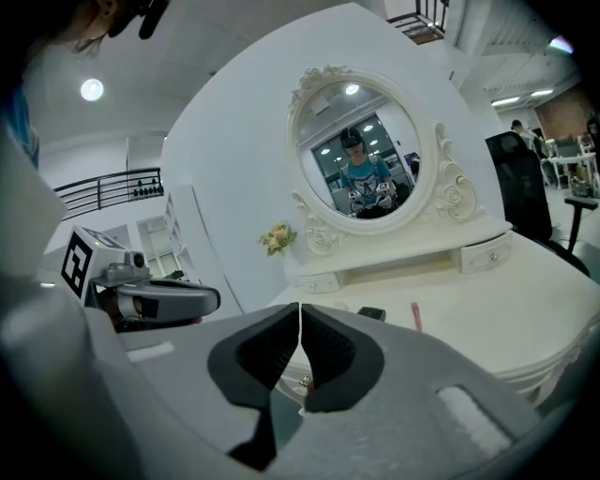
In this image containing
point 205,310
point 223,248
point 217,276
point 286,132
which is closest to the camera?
point 205,310

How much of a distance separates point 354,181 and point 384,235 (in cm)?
23.0

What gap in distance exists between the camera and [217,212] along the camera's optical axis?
107.0cm

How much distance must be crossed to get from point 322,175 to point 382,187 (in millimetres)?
239

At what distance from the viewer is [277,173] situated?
65.0 cm

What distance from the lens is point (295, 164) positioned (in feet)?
1.866

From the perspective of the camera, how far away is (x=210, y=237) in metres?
1.299

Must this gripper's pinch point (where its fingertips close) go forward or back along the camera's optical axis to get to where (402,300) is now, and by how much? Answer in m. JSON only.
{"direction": "forward", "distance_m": 0.193}

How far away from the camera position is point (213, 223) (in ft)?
3.850

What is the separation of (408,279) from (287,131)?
715 mm

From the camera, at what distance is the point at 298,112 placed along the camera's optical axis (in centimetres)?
48.5

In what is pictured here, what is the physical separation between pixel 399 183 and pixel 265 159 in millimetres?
613

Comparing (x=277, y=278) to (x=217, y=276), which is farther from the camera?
(x=217, y=276)

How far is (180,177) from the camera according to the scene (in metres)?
1.413

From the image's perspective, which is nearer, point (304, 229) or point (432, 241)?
point (432, 241)

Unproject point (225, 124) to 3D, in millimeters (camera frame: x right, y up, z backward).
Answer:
(-510, 766, -753)

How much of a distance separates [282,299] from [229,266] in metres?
0.881

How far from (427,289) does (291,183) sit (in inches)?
24.93

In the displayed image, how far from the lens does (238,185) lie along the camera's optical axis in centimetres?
83.2

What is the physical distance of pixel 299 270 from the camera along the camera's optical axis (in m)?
0.603

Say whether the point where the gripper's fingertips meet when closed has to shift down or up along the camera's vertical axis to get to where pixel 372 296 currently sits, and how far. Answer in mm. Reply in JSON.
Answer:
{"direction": "down", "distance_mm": 125}

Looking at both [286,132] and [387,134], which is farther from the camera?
[286,132]

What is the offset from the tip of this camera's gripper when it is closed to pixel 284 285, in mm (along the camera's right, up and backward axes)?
(-92, -257, -757)

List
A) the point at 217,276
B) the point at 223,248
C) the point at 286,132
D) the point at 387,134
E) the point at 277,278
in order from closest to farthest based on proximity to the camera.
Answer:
the point at 387,134 → the point at 286,132 → the point at 277,278 → the point at 223,248 → the point at 217,276

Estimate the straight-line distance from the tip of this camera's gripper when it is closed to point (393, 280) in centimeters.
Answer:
42.6

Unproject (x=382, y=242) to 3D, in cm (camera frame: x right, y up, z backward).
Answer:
(29.4, -2.1, -46.4)

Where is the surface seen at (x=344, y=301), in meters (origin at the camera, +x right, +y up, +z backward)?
(0.139, -0.205, -0.413)
